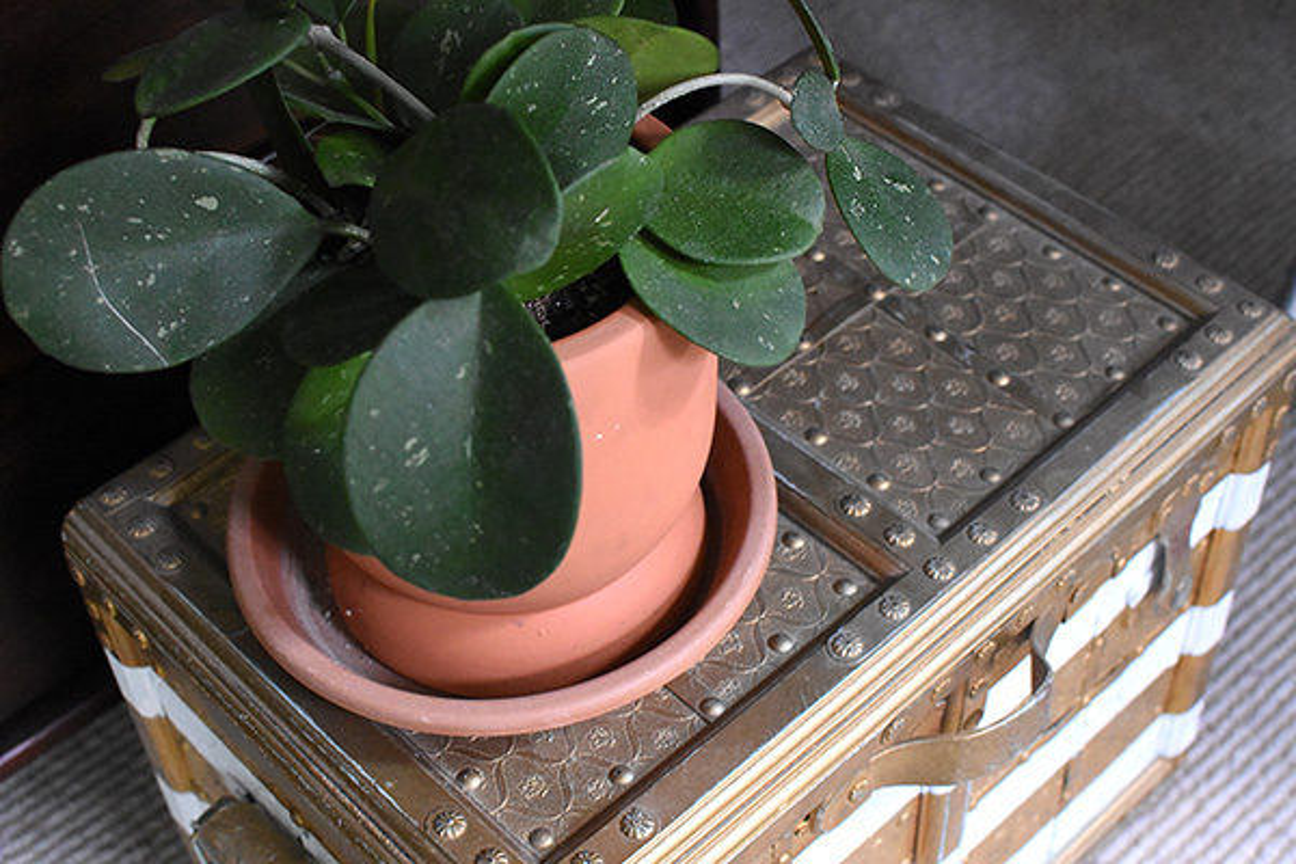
How long do you think the terracotta pot at (402, 703) is in inches? Roughly is fine. Spell it out. Eight inches.
Grasp planning: width of the green leaf at (465, 450) in inches? Roughly is fine. Spell it out. Three inches.
What's the straight distance from the green leaf at (465, 450) over to the plant stem at (713, 83) in inches? Roughly is fine. Spell it out. Seven inches.
Depth reading at the plant stem at (713, 83) in inches? Roughly is fine. Spell it out. Thirty-four inches.
